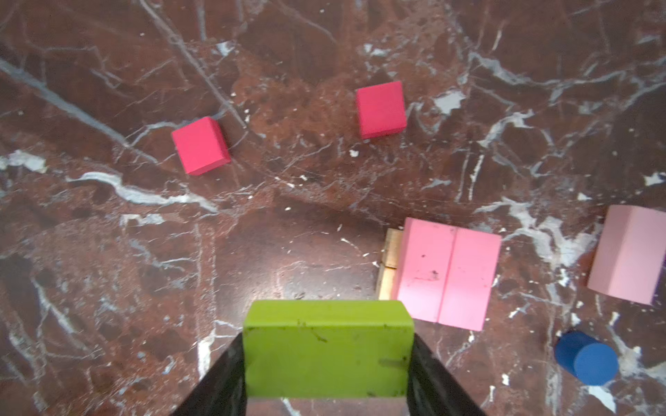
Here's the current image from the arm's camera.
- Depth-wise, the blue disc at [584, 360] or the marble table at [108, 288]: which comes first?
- the blue disc
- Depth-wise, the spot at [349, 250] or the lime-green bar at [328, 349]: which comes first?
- the lime-green bar at [328, 349]
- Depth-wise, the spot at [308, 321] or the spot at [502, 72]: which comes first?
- the spot at [308, 321]
